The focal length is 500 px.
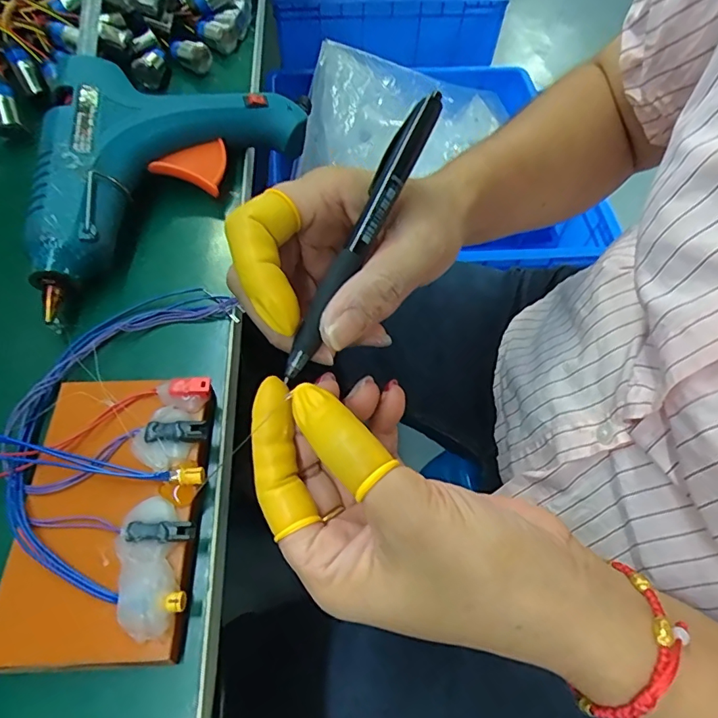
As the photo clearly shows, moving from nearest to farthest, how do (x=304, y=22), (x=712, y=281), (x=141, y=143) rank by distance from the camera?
(x=712, y=281) < (x=141, y=143) < (x=304, y=22)

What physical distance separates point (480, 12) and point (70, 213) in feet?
3.63

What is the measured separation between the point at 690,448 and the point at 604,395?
3.81 inches

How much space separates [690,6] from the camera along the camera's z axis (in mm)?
261

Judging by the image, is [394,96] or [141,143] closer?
[141,143]

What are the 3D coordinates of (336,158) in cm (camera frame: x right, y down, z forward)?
(-3.2, -29.6, 73.2)

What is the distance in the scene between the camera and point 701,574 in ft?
0.84

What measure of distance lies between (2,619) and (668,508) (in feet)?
1.02

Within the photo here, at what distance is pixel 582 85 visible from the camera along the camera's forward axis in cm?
35.7

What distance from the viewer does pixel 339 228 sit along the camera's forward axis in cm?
22.5

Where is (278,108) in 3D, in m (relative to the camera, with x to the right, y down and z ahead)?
(-0.053, -0.166, 0.329)

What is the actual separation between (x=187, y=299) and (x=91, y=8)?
23.5 cm

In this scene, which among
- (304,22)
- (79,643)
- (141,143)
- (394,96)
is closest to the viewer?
(79,643)

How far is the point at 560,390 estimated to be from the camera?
335 millimetres

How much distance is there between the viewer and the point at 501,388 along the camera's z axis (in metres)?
0.41

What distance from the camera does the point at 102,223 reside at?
27.3 cm

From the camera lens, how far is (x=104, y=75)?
0.30 metres

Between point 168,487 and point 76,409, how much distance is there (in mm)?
63

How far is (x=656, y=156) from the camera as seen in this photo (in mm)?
376

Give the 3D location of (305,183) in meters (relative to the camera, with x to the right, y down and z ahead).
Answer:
(-0.023, -0.075, 0.212)

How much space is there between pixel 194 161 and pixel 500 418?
292 millimetres

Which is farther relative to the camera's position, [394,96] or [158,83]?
[394,96]

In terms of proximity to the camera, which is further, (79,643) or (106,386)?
(106,386)
